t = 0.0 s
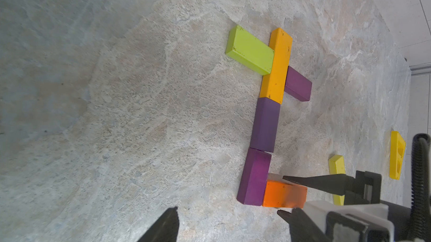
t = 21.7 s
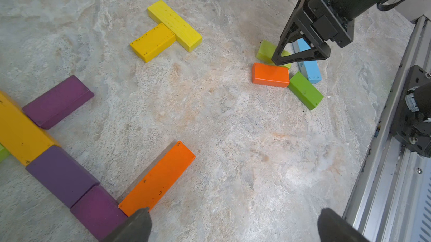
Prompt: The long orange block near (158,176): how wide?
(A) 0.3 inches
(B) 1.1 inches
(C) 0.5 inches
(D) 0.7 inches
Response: B

